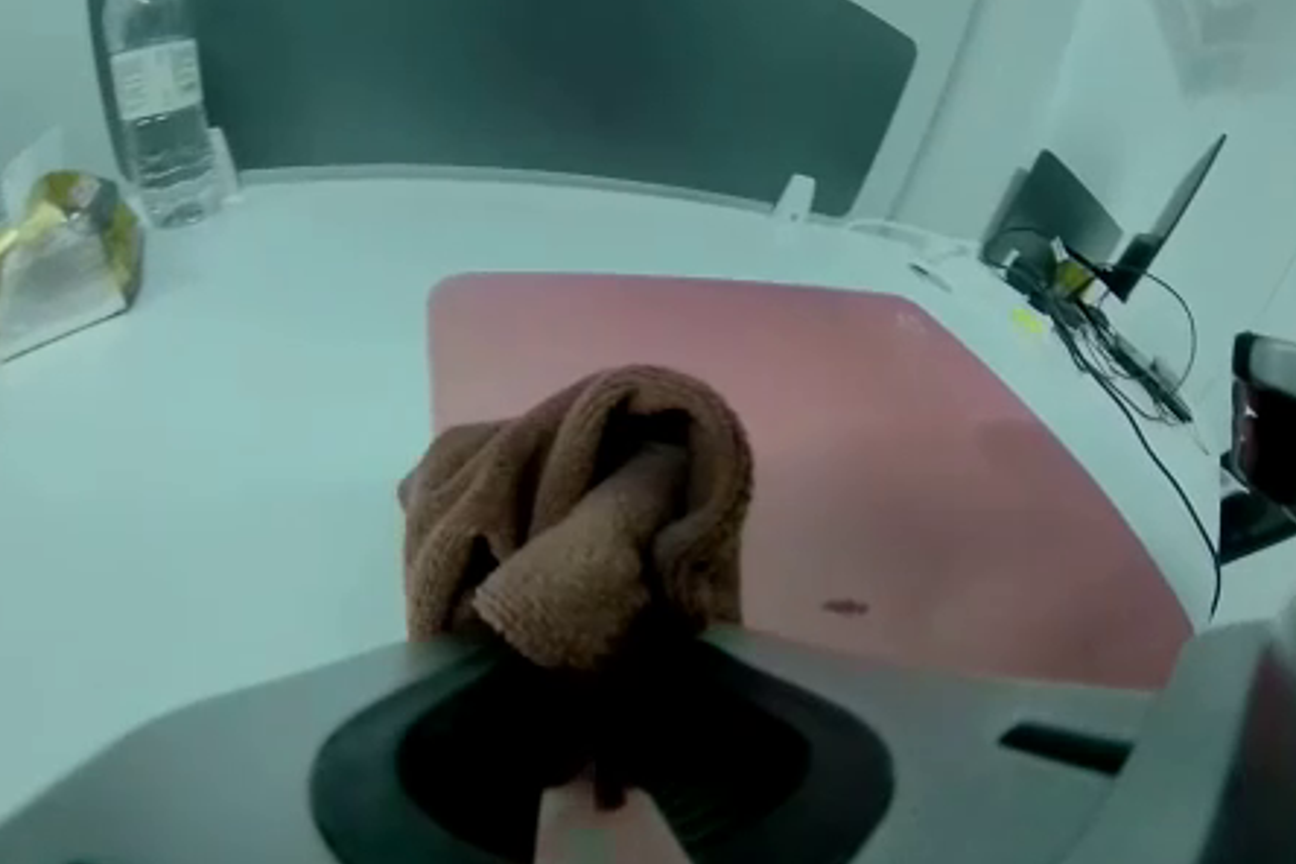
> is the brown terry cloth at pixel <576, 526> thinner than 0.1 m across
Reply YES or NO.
YES
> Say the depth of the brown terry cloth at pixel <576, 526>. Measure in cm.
8.3
